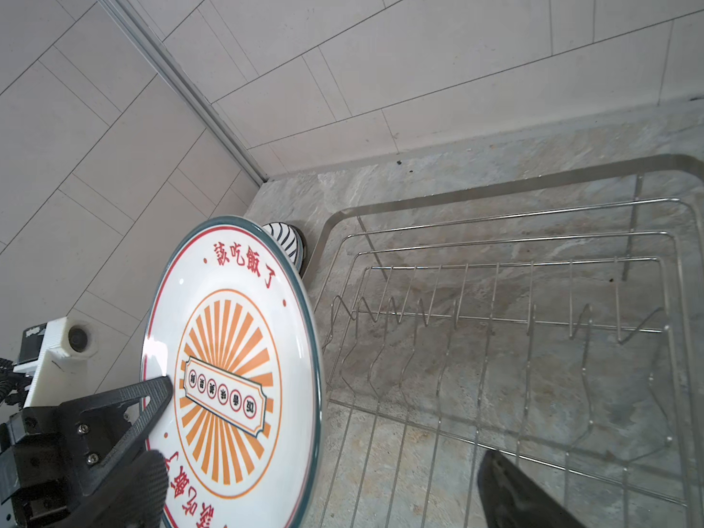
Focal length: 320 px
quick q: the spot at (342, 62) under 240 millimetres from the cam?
no
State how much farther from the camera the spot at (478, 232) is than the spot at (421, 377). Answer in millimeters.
Along the viewing axis, the spot at (478, 232) lies beyond the spot at (421, 377) by 69 millimetres.
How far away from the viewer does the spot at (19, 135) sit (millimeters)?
The distance from the camera to the spot at (19, 135) is 486 millimetres.
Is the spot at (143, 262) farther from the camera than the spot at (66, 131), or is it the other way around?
Between the spot at (143, 262) and the spot at (66, 131), the object deeper in the scene is the spot at (143, 262).
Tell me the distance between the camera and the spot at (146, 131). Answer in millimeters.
The spot at (146, 131) appears at a camera distance of 635 millimetres.
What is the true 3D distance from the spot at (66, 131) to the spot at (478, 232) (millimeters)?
A straight line from the spot at (66, 131) to the spot at (478, 232) would be 702 millimetres long.
